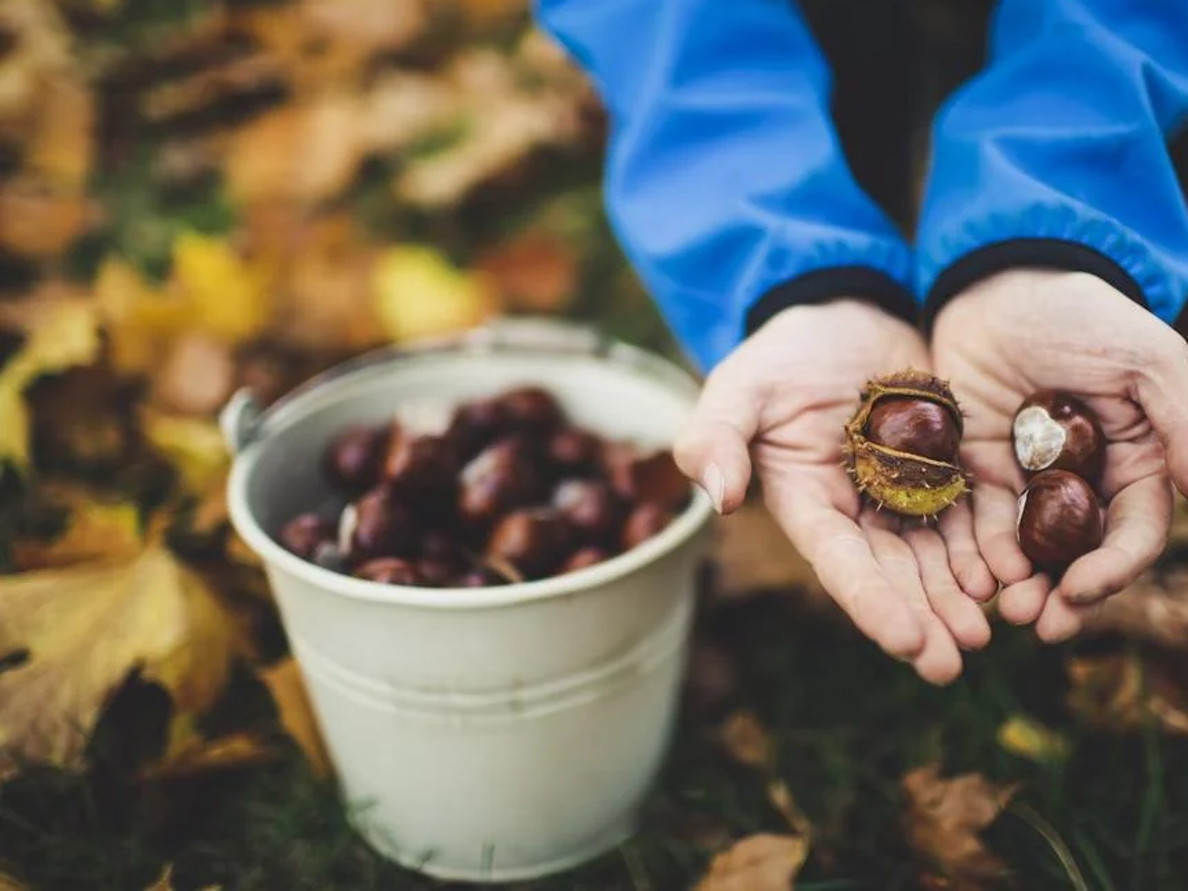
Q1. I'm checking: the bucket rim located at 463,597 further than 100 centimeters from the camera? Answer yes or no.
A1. No

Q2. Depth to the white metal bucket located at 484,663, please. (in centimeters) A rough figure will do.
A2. Approx. 70 centimeters

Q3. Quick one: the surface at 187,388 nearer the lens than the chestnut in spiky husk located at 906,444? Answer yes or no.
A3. No

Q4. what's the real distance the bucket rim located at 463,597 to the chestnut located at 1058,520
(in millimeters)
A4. Approx. 239 millimeters

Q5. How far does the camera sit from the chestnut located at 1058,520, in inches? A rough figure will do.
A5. Approx. 26 inches

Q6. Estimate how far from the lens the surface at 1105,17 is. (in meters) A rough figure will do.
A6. Approx. 0.75 meters

